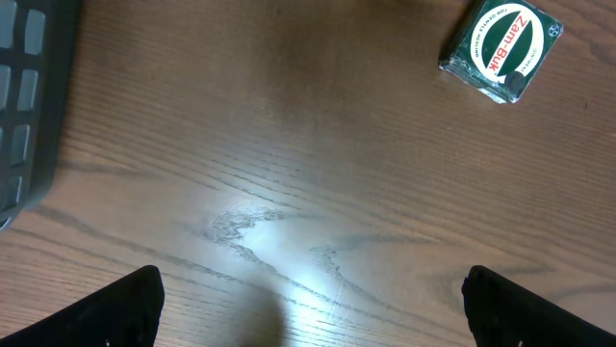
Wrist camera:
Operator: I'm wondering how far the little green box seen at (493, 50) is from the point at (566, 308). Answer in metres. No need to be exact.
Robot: Somewhere around 0.26 metres.
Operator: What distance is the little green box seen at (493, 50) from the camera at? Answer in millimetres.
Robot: Looks like 225 millimetres.
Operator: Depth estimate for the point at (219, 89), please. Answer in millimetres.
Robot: The camera is 240 millimetres from the point at (219, 89).
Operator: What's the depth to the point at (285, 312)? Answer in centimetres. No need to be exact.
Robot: 27 centimetres or so.
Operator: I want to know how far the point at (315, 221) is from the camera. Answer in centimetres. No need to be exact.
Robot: The camera is 26 centimetres from the point at (315, 221).
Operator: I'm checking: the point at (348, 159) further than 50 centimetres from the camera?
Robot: no
